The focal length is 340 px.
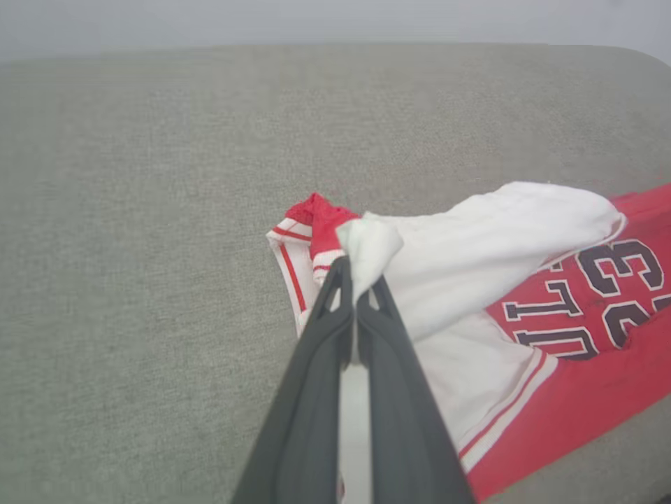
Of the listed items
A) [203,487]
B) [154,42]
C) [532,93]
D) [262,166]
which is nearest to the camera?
[203,487]

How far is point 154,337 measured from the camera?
8.21 inches

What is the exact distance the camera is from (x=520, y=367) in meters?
0.20

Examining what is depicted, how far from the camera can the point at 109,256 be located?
231mm

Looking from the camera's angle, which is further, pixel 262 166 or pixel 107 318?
pixel 262 166

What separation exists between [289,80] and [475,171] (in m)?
0.21

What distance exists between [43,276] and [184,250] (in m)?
0.08

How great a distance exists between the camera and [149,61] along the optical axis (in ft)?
1.18

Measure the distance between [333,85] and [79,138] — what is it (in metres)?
0.23

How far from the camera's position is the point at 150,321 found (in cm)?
21.3

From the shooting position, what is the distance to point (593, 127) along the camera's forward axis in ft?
1.12

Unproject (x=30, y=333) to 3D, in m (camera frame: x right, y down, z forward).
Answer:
(-0.174, 0.046, 0.205)

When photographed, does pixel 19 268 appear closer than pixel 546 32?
Yes

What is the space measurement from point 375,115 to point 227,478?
0.30 meters

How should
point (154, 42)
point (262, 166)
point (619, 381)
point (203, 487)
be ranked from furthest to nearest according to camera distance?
point (154, 42) → point (262, 166) → point (619, 381) → point (203, 487)

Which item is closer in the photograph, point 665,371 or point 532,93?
point 665,371

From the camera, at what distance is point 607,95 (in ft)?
1.25

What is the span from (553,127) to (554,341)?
23.4 cm

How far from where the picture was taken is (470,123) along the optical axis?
1.066 feet

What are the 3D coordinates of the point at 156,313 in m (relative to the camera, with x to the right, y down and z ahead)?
(-0.107, 0.037, 0.215)

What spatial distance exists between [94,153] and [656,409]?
0.46 m

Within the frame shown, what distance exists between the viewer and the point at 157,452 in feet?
0.60

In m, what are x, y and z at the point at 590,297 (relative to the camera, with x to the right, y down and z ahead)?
(0.192, 0.035, 0.241)
